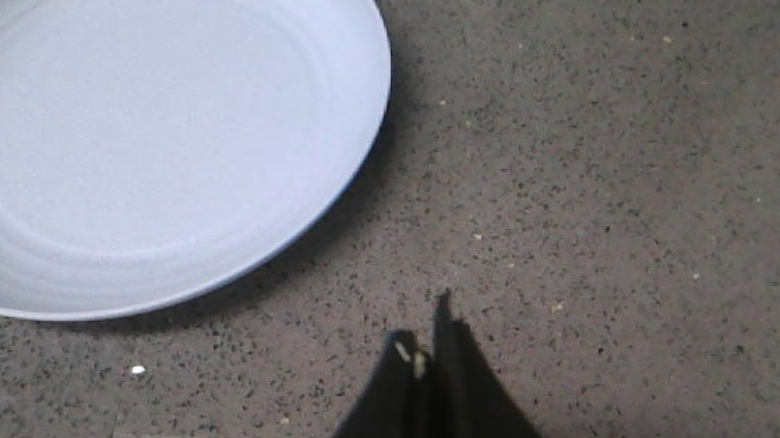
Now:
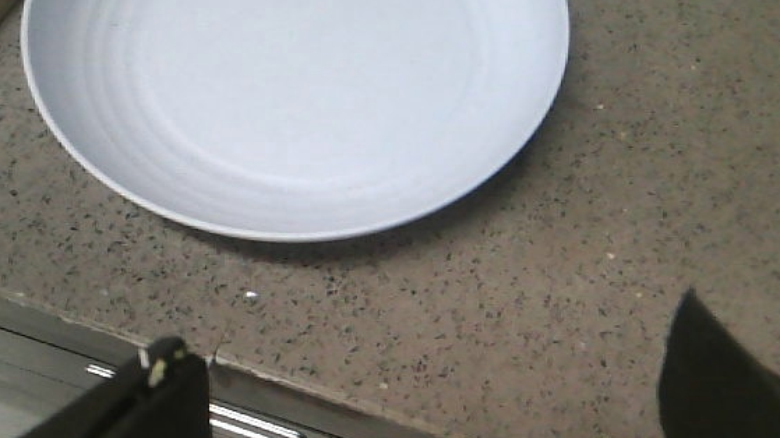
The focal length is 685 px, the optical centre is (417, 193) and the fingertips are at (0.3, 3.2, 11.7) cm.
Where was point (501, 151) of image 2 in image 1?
[350, 166]
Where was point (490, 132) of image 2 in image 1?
[340, 152]
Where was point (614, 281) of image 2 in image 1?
[486, 259]
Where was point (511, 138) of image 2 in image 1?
[356, 152]
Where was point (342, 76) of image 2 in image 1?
[190, 137]
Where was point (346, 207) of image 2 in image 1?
[214, 259]
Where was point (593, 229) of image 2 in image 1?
[458, 217]
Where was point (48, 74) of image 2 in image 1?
out of view
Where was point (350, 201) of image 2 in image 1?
[218, 253]
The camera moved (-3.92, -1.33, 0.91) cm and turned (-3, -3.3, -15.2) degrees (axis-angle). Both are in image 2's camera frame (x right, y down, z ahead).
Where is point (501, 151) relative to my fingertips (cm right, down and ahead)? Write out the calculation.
Match in image 1: (350, 166)
Lens distortion: small
Corrected for the turn = (350, 166) rotated by (3, 3.3, 15.2) degrees = (403, 119)
Disparity in x = 403 - 501 = -98 px
Pixels from centre = 403 - 417 = -14 px
Depth = (focal length · move right - pixels from centre · move ahead) / disparity = (685 · (-3.92) - (-14) · 0.91) / (-98) = (-2685.2 - (-12.74)) / (-98) = -2672.46 / (-98) = 27.3 cm
Right of the camera = (x - centre x) · depth / focal length = (501 - 417) · 27.3 / 685 = 3.3 cm
Down from the camera = (y - centre y) · depth / focal length = (151 - 193) · 27.3 / 685 = -1.7 cm
Offset = (right, down, depth) - fingertips = (3.3, -1.7, 27.3) - (0.3, 3.2, 11.7) = (3.0, -4.9, 15.6) cm
Would closing now pinch that exact spot? no
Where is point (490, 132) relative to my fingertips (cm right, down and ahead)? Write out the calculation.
Match in image 1: (340, 152)
Lens distortion: small
Corrected for the turn = (340, 152) rotated by (3, 3.3, 15.2) degrees = (397, 103)
Disparity in x = 397 - 490 = -93 px
Pixels from centre = 397 - 417 = -20 px
Depth = (focal length · move right - pixels from centre · move ahead) / disparity = (685 · (-3.92) - (-20) · 0.91) / (-93) = (-2685.2 - (-18.2)) / (-93) = -2667 / (-93) = 28.7 cm
Right of the camera = (x - centre x) · depth / focal length = (490 - 417) · 28.7 / 685 = 3.1 cm
Down from the camera = (y - centre y) · depth / focal length = (132 - 193) · 28.7 / 685 = -2.6 cm
Offset = (right, down, depth) - fingertips = (3.1, -2.6, 28.7) - (0.3, 3.2, 11.7) = (2.8, -5.8, 17.0) cm
Would closing now pinch that exact spot? no
